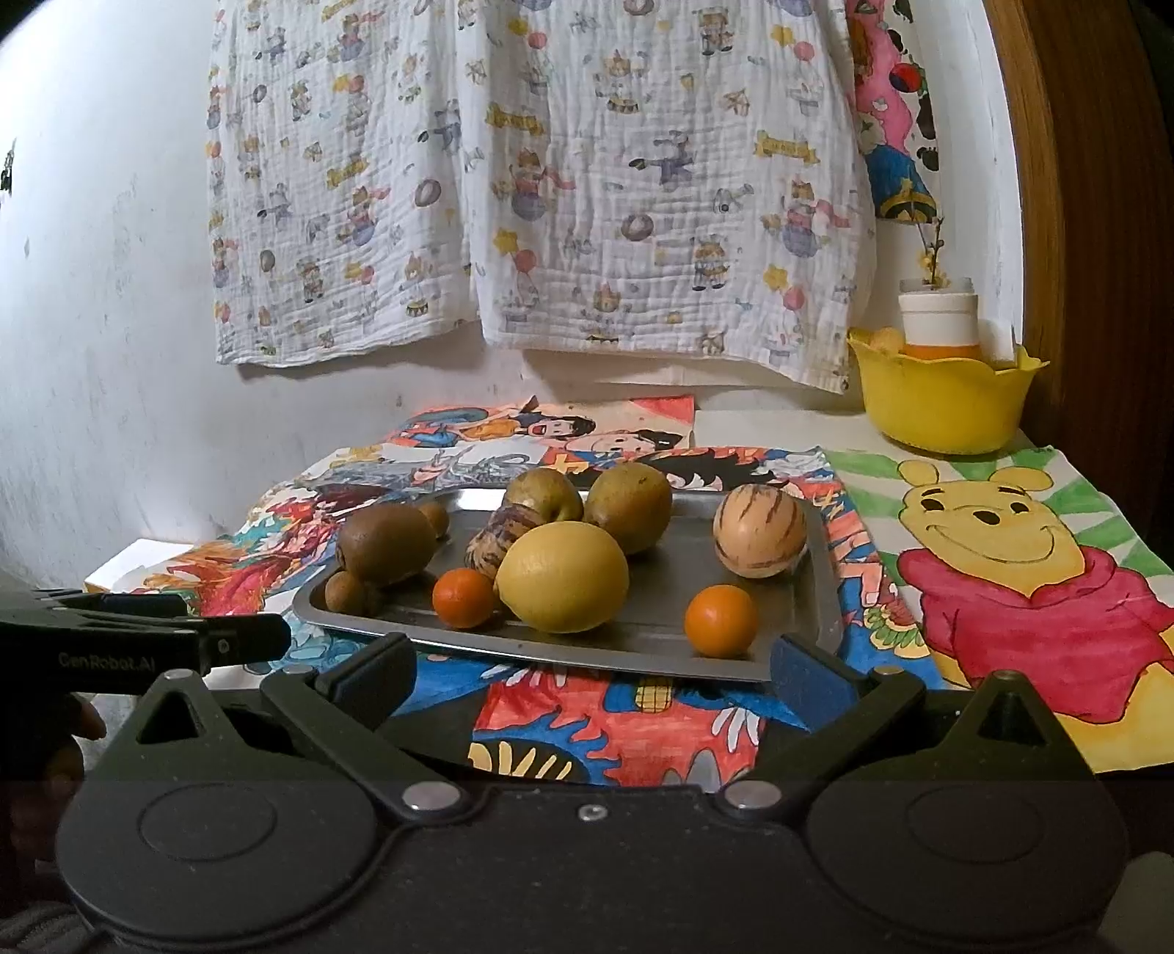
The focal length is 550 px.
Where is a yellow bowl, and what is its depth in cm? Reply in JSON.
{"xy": [947, 405], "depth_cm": 40.2}
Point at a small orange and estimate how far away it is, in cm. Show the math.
Position in the image: (723, 614)
Edges: (684, 621), (758, 621)
Span in pixels = 758 - 684 = 74 px
Physical span ≈ 3.3 cm
Depth = focal length * physical span / span in pixels = 550 * 3.3 / 74 = 24.5 cm
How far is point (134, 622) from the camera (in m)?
0.13
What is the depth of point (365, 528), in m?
0.31
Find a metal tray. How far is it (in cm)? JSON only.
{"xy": [654, 630], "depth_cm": 26.7}
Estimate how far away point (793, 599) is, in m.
0.27
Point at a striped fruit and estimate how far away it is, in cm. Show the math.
Position in the image: (760, 528)
Edges: (713, 532), (806, 532)
Span in pixels = 806 - 713 = 93 px
Physical span ≈ 5.1 cm
Depth = focal length * physical span / span in pixels = 550 * 5.1 / 93 = 30.2 cm
